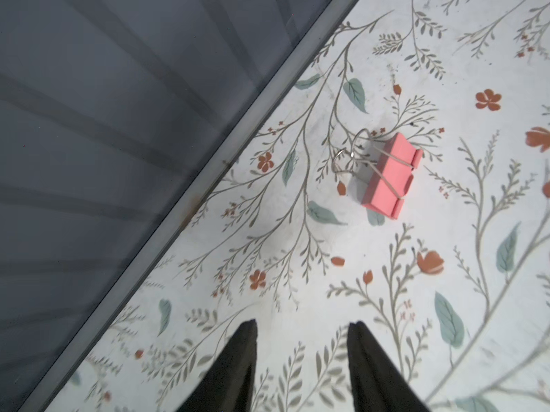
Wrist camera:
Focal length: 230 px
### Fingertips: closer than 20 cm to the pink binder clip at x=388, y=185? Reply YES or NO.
YES

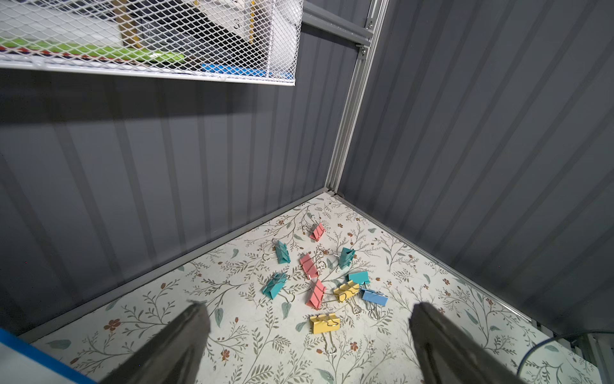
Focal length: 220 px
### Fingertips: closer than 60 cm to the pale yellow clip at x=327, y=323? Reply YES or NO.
YES

